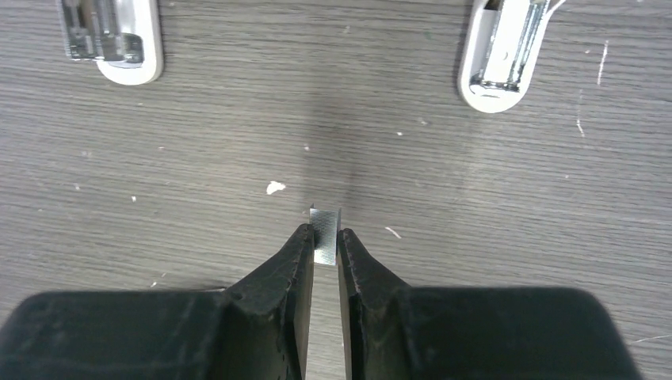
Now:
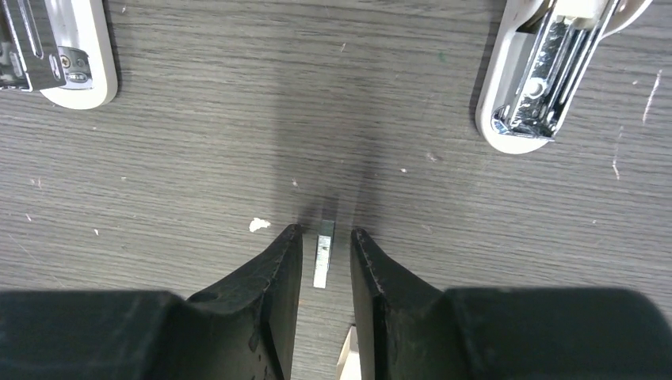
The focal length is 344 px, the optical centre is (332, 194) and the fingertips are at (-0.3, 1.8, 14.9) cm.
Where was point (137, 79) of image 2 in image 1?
[178, 61]
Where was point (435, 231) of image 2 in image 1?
[429, 189]
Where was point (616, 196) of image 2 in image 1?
[584, 152]
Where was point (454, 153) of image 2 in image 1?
[441, 117]
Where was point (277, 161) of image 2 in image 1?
[293, 129]
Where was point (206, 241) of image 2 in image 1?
[228, 205]
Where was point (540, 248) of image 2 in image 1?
[522, 203]
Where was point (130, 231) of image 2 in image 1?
[163, 197]
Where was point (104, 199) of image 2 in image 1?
[143, 168]
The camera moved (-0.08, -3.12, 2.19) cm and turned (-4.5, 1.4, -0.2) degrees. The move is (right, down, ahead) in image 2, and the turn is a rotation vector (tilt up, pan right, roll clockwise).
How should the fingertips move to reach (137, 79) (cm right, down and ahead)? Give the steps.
Match in image 1: (178, 61)
Lens distortion: small
Without the rotation = (178, 61) rotated by (4.5, -1.4, 0.2) degrees = (163, 27)
Disparity in y = 27 - 79 = -52 px
Pixels from centre = 27 - 194 = -167 px
Depth = (focal length * move down - pixels from centre * move ahead) / disparity = (344 * (-3.12) - (-167) * 2.19) / (-52) = (-1073.28 - (-365.73)) / (-52) = -707.55 / (-52) = 13.6 cm
Right of the camera = (x - centre x) * depth / focal length = (137 - 332) * 13.6 / 344 = -7.7 cm
Down from the camera = (y - centre y) * depth / focal length = (79 - 194) * 13.6 / 344 = -4.5 cm
Offset = (right, down, depth) - fingertips = (-7.7, -4.5, 13.6) - (-0.3, 1.8, 14.9) = (-7.4, -6.3, -1.3) cm
Would the fingertips close on that exact spot? no
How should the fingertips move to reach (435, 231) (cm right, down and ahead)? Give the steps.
Match in image 1: (429, 189)
Lens distortion: small
Without the rotation = (429, 189) rotated by (4.5, -1.4, 0.2) degrees = (420, 162)
Disparity in y = 162 - 231 = -69 px
Pixels from centre = 162 - 194 = -32 px
Depth = (focal length * move down - pixels from centre * move ahead) / disparity = (344 * (-3.12) - (-32) * 2.19) / (-69) = (-1073.28 - (-70.08)) / (-69) = -1003.2 / (-69) = 14.5 cm
Right of the camera = (x - centre x) * depth / focal length = (435 - 332) * 14.5 / 344 = 4.3 cm
Down from the camera = (y - centre y) * depth / focal length = (231 - 194) * 14.5 / 344 = 1.6 cm
Offset = (right, down, depth) - fingertips = (4.3, 1.6, 14.5) - (-0.3, 1.8, 14.9) = (4.6, -0.2, -0.4) cm
Would the fingertips close on that exact spot? maybe
